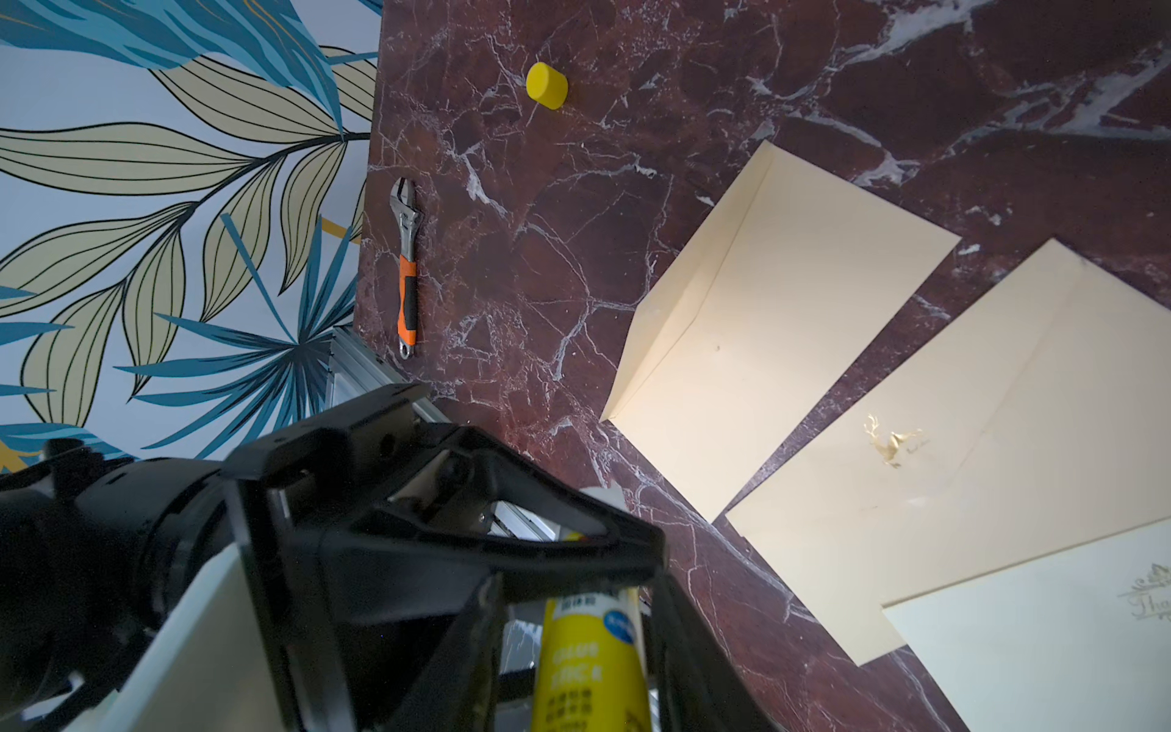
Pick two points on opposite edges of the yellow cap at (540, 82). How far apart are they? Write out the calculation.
Physical size ≈ 3.4 cm
Edges: (527, 74), (565, 97)
Apparent size = √((565 − 527)² + (97 − 74)²) = 44 px
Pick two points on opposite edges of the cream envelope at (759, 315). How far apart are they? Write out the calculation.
Physical size ≈ 12.6 cm
Edges: (683, 249), (835, 380)
Apparent size = √((835 − 683)² + (380 − 249)²) = 201 px
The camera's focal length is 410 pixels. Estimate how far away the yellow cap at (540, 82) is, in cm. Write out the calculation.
Distance from the camera = focal length × physical size / apparent size = 410 × 3.4 / 44 = 31.7 cm
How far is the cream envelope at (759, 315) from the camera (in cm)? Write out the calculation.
Distance from the camera = focal length × physical size / apparent size = 410 × 12.6 / 201 = 25.7 cm
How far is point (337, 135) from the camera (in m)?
0.556
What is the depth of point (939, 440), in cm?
22.2
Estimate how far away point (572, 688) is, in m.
0.078
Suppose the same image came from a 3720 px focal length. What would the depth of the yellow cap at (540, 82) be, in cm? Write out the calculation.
Distance from the camera = focal length × physical size / apparent size = 3720 × 3.4 / 44 = 287.5 cm
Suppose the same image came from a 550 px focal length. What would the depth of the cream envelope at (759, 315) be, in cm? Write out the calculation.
Distance from the camera = focal length × physical size / apparent size = 550 × 12.6 / 201 = 34.5 cm
